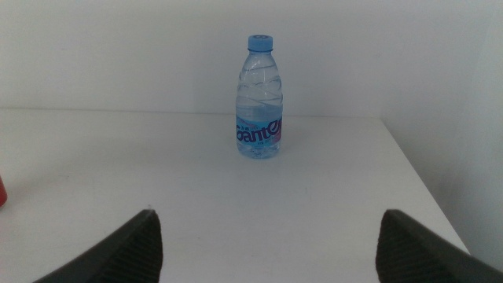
> Does the ray from the fingers go within 0.02 m of the bottle at (259, 98)?
no
> What is the forward (approach-axis) distance from the jaw tips to the bottle at (259, 98)? Roughly is fine. Use a full sentence.
Measured along the approach axis, the fingertips are short of the bottle at (259, 98) by 0.37 m.
